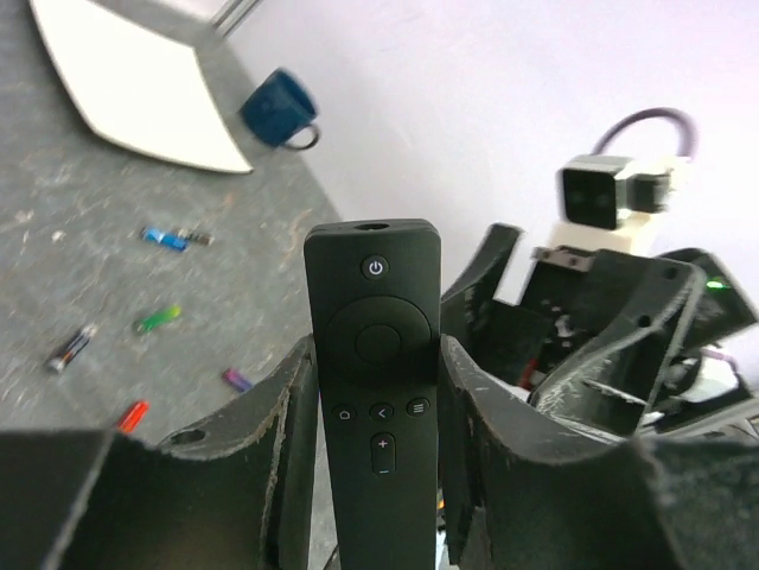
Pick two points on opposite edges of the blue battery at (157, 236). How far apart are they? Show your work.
Real size ≈ 4.2 cm
Edges: (141, 231), (186, 246)
Size in the image = √((186 - 141)² + (246 - 231)²) = 47 px
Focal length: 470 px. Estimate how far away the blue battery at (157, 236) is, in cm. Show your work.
Distance = focal length × real size / size in the image = 470 × 4.2 / 47 = 42.0 cm
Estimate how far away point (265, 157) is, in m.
0.70
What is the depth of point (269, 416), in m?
0.08
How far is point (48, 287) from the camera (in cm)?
33.1
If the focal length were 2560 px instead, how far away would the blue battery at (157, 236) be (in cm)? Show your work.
Distance = focal length × real size / size in the image = 2560 × 4.2 / 47 = 228.8 cm
